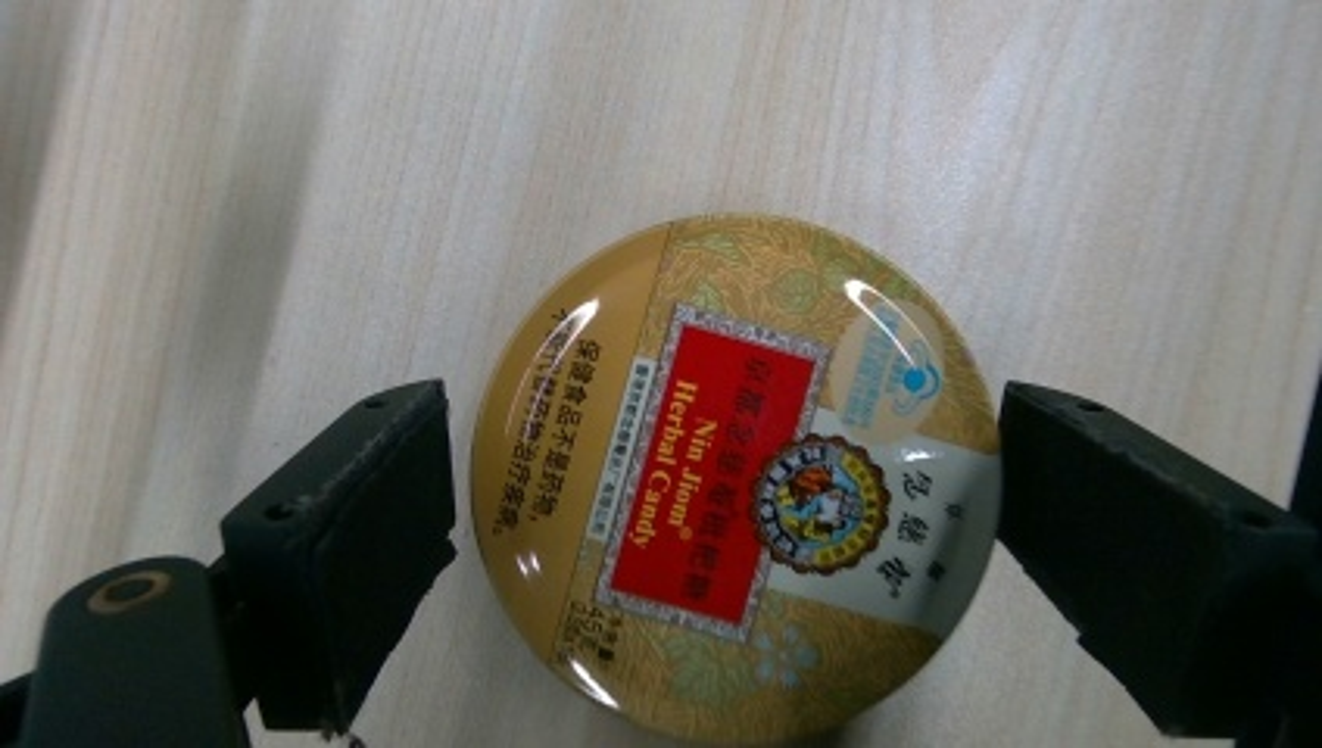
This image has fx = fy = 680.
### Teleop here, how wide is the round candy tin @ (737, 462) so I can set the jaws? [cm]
~6.9 cm.

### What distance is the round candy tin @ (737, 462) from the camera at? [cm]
~8.9 cm.

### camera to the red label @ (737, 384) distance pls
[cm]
~8.9 cm.

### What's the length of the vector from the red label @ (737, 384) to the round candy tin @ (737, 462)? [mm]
~10 mm.

